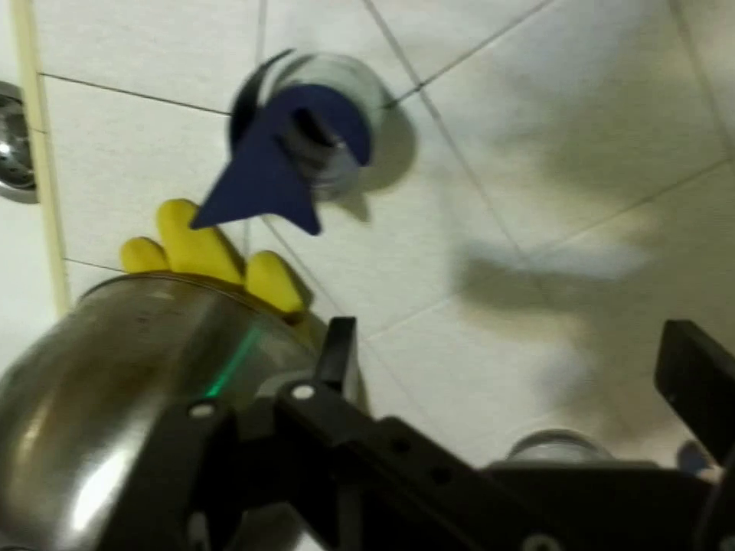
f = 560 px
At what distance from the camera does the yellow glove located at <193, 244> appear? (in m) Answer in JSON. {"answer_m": 0.314}
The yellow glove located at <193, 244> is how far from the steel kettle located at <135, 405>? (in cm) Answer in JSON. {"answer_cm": 10.1}
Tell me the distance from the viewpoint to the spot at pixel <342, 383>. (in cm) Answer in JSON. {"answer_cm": 12.8}
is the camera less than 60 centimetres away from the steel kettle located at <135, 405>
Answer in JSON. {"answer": true}
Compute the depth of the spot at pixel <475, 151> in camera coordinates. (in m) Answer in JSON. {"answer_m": 0.276}
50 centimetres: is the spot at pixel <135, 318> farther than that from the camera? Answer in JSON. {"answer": false}
